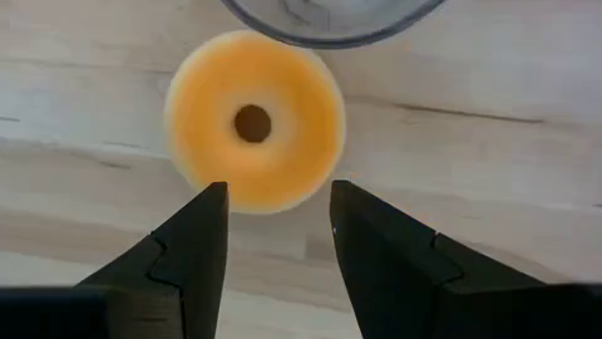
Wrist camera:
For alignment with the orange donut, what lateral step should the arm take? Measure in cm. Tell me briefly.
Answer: 0.8 centimeters left.
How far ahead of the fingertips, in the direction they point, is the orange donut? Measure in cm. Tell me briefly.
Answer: The orange donut: 7.7 centimeters.
